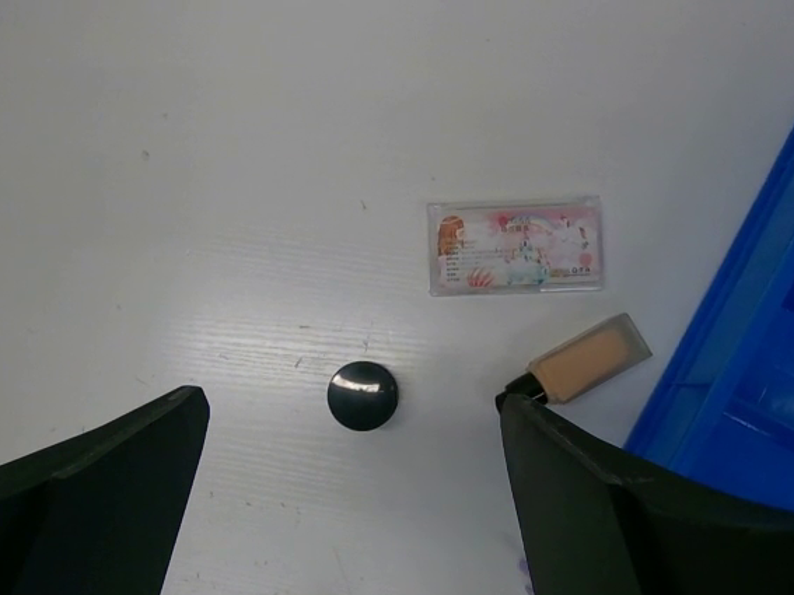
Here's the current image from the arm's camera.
Determine how far the end effector tips are from the blue tray at (759,447). [cm] A rough figure will do.
33 cm
